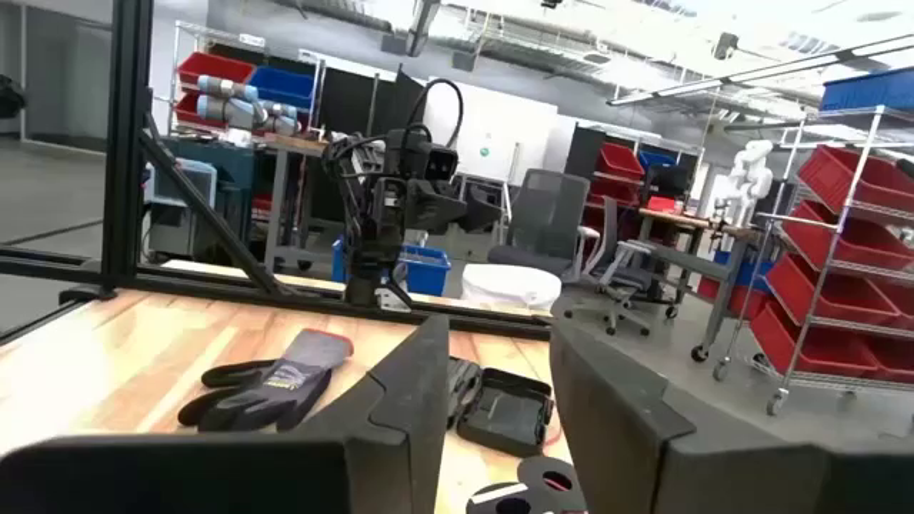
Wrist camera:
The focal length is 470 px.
[request] Determine if the black case seen at (506, 419) is positioned left of the end effector.
[reply] No
[request] i need the depth for the black case seen at (506, 419)
Measure in inches. A rough figure will do.
[reply] 21 inches from the camera.
[request] Give the up/down error between the gripper's forward axis and the black case seen at (506, 419), measured in the wrist camera view. Measure in inches. A rough figure will do.
[reply] About 12 inches down.
